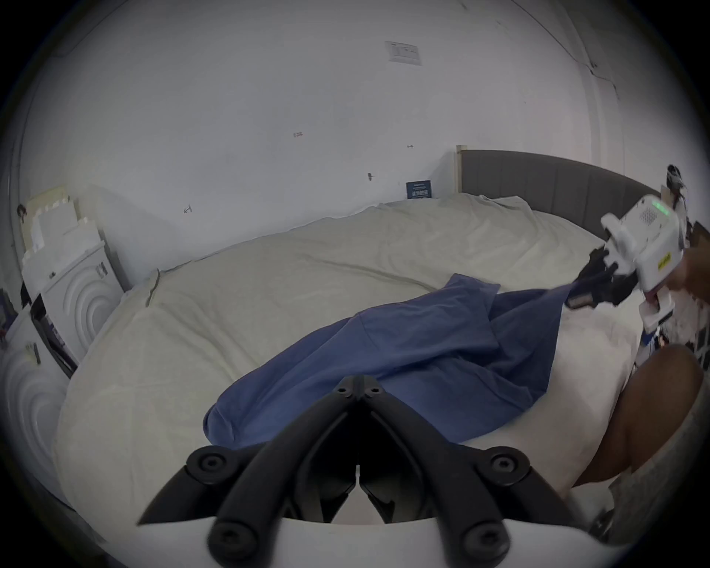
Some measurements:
Give the depth of the spot at (331, 221) relative to the camera. A rough figure will do.
=> 92cm.
Give the depth of the spot at (406, 448) relative to the camera. A rough figure will do.
=> 5cm.
Give the depth of the spot at (425, 394) relative to the camera. A rough figure will do.
=> 19cm.
Give the depth of the spot at (529, 199) relative to the camera. A rough figure will do.
=> 69cm.
Give the depth of the spot at (444, 164) relative to the camera. A rough figure will do.
=> 112cm.
Give the depth of the spot at (350, 272) relative to the camera. A rough figure will do.
=> 49cm.
Guess how far the spot at (318, 239) is from the lens. A rough figure will do.
=> 72cm.
